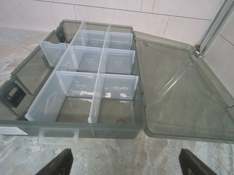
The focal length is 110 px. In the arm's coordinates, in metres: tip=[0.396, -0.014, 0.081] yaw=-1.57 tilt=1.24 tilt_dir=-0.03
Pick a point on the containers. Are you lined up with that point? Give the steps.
Containers: at (88, 61)
Going straight down, the gripper lands at: (119, 172)
Offset right in the picture ≈ -0.074 m
Offset up in the picture ≈ 0.182 m
Picture right, in the arm's axes = (cos(yaw), sin(yaw)) = (cos(-1.57), sin(-1.57)) = (0.001, -1.000)
Picture up, in the arm's axes = (-sin(yaw), cos(yaw)) = (1.000, 0.001)
Move = offset right × picture right + offset up × picture up = -0.074 × (0.001, -1.000) + 0.182 × (1.000, 0.001) = (0.182, 0.074) m
New position = tip + move = (0.396, -0.014) + (0.182, 0.074) = (0.578, 0.060) m
Distance to move = √(0.182² + 0.074²) = 0.196 m
Lined up (within 0.02 m)? 0.196 ≥ 0.02, so no
